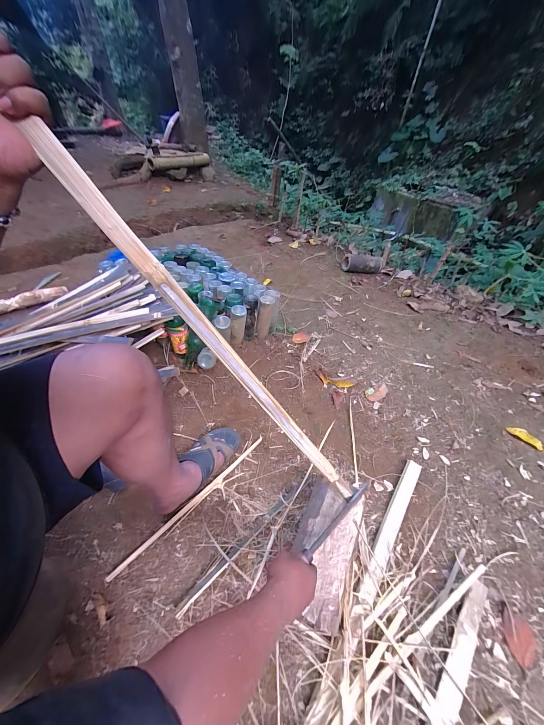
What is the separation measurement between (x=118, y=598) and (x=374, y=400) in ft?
2.936

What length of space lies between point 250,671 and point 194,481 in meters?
0.423

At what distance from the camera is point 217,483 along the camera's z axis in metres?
0.727

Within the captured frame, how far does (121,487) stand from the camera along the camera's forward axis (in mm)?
710

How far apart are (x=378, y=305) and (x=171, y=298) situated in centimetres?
136.4

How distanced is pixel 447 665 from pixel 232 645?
52.4 centimetres

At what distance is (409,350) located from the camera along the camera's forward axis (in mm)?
1196

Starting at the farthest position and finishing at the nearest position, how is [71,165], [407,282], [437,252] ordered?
[437,252] > [407,282] > [71,165]

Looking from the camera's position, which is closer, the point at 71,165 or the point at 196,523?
the point at 71,165

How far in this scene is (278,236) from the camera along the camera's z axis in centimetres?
201.0

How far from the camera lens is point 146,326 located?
84.3 centimetres

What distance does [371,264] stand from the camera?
169.8cm

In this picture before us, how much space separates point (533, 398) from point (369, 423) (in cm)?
71.8

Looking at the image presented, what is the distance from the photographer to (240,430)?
33.22 inches

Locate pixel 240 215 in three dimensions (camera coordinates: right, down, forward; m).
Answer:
(-0.306, -1.441, 2.582)

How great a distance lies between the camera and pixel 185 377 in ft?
3.071

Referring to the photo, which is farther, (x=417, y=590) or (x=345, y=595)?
(x=417, y=590)

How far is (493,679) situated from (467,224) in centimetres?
187.0

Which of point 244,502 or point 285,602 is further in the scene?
point 244,502

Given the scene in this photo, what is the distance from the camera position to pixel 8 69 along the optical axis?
0.725 feet

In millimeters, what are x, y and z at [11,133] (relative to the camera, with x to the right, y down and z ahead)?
(-236, -208, 240)

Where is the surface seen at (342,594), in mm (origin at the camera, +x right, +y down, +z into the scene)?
(139, 451, 511)

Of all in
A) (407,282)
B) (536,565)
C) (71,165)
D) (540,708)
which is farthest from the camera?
(407,282)
